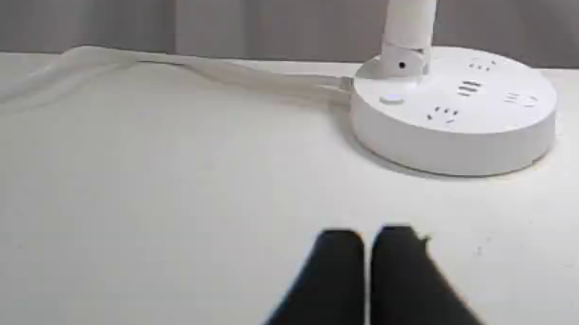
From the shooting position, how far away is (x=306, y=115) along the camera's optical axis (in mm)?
625

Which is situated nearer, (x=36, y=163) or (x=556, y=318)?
(x=556, y=318)

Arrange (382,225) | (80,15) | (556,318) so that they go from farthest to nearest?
(80,15) > (382,225) > (556,318)

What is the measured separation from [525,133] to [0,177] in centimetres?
33.0

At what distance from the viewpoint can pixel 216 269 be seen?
47.0 centimetres

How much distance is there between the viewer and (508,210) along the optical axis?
51.9cm

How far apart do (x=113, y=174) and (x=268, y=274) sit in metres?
0.141

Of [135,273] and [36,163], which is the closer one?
[135,273]

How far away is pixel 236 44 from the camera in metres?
1.426

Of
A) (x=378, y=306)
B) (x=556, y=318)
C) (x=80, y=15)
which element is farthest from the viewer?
(x=80, y=15)

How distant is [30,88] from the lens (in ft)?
2.152

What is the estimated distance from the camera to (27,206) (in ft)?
1.703

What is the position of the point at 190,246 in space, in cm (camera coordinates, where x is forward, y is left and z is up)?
(48.7, 5.4, -4.6)

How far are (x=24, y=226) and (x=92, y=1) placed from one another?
3.159 feet

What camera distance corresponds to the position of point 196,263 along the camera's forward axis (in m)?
0.473

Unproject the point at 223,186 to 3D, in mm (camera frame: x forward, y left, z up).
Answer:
(541, 41, -14)

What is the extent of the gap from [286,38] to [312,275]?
1.339 m

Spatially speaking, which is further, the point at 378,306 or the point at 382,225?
the point at 382,225

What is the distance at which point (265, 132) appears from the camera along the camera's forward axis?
0.601 m

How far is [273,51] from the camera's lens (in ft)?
4.696

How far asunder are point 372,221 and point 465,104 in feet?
0.388

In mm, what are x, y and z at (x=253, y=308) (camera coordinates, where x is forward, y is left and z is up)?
(441, 18, -72)

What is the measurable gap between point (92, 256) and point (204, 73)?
240 millimetres
